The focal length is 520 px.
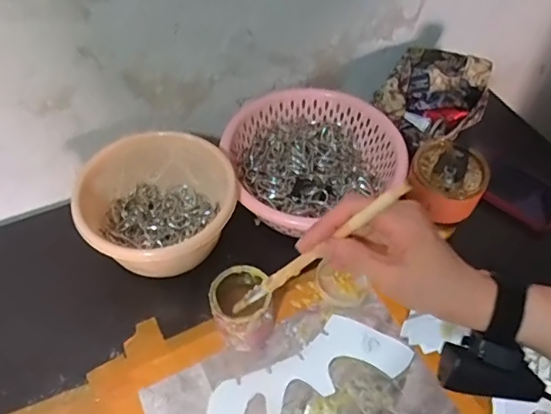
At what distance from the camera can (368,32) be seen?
0.695 metres

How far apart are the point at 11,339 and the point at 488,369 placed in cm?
56.9

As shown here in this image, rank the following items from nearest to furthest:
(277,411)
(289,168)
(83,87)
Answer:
(277,411) → (83,87) → (289,168)

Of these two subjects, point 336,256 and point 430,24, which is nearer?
point 336,256

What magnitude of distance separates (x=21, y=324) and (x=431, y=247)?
1.775 feet

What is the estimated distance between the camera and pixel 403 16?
2.265 ft

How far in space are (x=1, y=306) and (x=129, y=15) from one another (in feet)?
1.307

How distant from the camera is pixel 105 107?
60.5 cm

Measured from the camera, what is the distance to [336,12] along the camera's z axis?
0.661 m

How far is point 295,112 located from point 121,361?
38.0cm

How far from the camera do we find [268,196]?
0.644 meters

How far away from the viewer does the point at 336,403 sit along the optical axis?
53.1cm

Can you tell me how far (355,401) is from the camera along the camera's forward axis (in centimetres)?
53.7

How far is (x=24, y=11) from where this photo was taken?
19.74 inches

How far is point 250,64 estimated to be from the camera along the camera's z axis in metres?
0.658

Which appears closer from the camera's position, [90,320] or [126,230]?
[126,230]

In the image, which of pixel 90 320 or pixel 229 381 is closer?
pixel 229 381

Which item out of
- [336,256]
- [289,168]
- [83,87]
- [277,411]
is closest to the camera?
[336,256]

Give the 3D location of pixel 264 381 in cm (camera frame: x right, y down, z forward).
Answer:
(-1.2, 18.0, 54.0)

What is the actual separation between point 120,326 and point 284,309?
255mm

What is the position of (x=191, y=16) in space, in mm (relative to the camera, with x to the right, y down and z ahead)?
(-91, -207, 572)

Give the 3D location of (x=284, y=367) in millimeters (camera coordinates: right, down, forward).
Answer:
(9, 168, 551)

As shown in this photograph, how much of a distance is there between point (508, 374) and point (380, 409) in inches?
7.67
